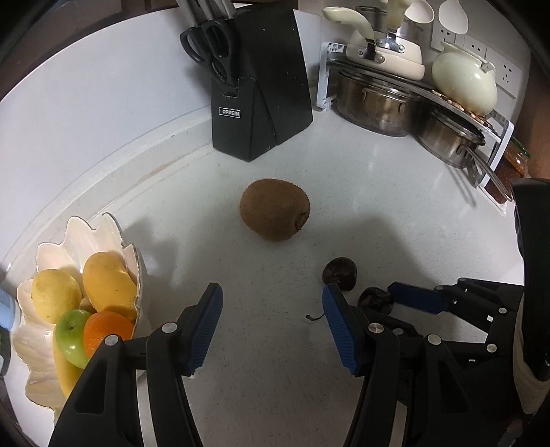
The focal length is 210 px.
Where in the image do you see the shell-shaped white bowl, and how far from the camera (in centimeters)?
=> (92, 234), 14.8 centimeters
At which pixel can you see a brown kiwi, and how far away, in centimeters?
=> (274, 210), 16.7 centimeters
Need to know how much deeper the black knife block located at (261, 89) is than the spot at pixel (337, 301).
=> 11.4 centimeters
